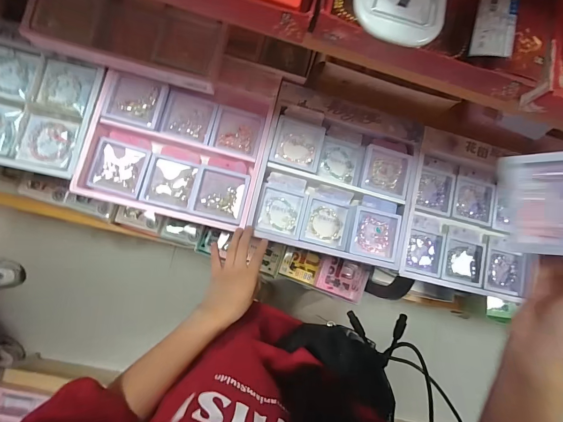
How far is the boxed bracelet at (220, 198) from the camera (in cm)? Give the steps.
Endpoints: (197, 191), (243, 202)
Real size ≈ 8.3 cm
Size in the image = √((243 - 197)² + (202 - 191)²) = 47 px
Focal length ≈ 310 px
Distance = focal length · real size / size in the image = 310 · 8.3 / 47 = 54.7 cm
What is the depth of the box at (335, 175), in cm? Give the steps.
Endpoints: (257, 156), (412, 192)
Real size ≈ 30.0 cm
Size in the image = √((412 - 257)² + (192 - 156)²) = 159 px
Distance = focal length · real size / size in the image = 310 · 30.0 / 159 = 58.5 cm
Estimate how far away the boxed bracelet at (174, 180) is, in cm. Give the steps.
Endpoints: (149, 176), (193, 190)
Real size ≈ 8.3 cm
Size in the image = √((193 - 149)² + (190 - 176)²) = 46 px
Distance = focal length · real size / size in the image = 310 · 8.3 / 46 = 55.9 cm
